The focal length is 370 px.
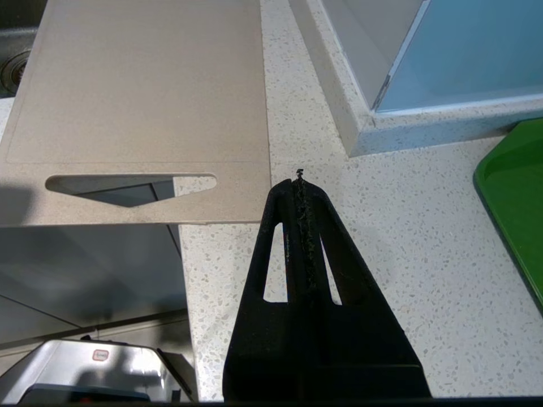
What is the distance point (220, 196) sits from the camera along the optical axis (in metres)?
0.326

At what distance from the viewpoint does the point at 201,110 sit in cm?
37.2

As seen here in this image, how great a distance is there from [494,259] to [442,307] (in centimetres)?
7.7

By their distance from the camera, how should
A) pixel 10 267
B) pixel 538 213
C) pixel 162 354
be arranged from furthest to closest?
pixel 162 354 > pixel 10 267 > pixel 538 213

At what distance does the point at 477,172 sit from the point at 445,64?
0.128 metres

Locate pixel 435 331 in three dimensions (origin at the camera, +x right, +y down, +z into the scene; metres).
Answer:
(0.132, 0.104, 0.296)

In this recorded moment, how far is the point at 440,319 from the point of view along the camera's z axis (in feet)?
0.992

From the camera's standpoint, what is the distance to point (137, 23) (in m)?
0.427

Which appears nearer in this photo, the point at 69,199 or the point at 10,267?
the point at 69,199

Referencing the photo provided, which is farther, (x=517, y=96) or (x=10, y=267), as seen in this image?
(x=10, y=267)

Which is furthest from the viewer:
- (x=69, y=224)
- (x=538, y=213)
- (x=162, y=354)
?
(x=162, y=354)

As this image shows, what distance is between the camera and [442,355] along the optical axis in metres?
0.288

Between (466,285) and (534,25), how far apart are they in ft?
0.703

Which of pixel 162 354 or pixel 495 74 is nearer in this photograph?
pixel 495 74

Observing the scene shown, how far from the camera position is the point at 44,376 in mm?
748

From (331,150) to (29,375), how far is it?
0.803m

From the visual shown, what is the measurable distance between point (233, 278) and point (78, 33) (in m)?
0.342

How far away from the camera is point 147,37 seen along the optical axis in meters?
0.417

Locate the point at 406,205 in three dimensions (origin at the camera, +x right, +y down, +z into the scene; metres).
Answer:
(0.129, 0.002, 0.352)

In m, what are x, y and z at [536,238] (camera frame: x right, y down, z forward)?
(0.256, 0.034, 0.357)

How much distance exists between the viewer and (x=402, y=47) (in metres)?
0.274

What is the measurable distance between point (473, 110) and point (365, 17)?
146 mm

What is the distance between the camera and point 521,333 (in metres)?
0.305
